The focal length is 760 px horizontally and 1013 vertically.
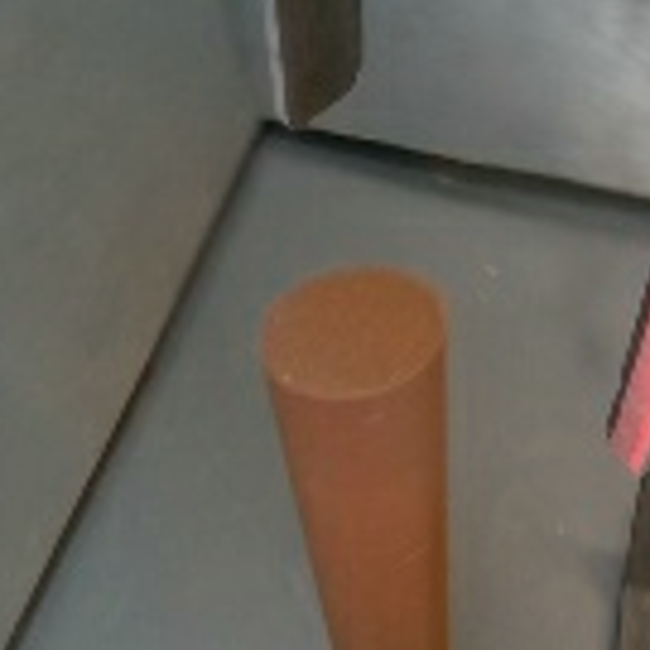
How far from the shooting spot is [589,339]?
316 mm

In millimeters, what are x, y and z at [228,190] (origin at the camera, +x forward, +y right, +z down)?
(382, -46, -49)

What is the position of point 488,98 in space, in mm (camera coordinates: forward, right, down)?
(362, 79, -82)

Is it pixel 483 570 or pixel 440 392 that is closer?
pixel 440 392

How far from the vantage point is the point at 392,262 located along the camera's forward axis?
13.88 inches

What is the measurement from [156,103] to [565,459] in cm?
22.1

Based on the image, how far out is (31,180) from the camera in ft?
1.046

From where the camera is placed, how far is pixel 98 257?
1.082 ft

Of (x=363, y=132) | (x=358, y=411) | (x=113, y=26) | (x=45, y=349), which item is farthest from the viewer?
(x=363, y=132)

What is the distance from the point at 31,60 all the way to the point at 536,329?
227mm

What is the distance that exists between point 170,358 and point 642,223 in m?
0.221

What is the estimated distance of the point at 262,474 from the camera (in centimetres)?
30.6

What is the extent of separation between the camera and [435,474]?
158 millimetres

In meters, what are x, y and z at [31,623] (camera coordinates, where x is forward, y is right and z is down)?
(0.287, -0.108, 0.083)

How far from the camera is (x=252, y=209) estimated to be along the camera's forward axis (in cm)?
38.2

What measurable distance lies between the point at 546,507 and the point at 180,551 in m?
0.141

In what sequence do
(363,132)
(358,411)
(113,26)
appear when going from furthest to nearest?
(363,132)
(113,26)
(358,411)

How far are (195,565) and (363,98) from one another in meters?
0.193

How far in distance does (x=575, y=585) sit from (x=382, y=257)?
0.147 metres

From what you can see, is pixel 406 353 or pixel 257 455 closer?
pixel 406 353

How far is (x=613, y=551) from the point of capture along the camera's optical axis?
0.875 ft

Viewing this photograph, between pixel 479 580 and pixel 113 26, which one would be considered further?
pixel 113 26

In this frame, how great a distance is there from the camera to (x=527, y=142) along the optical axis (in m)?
0.358
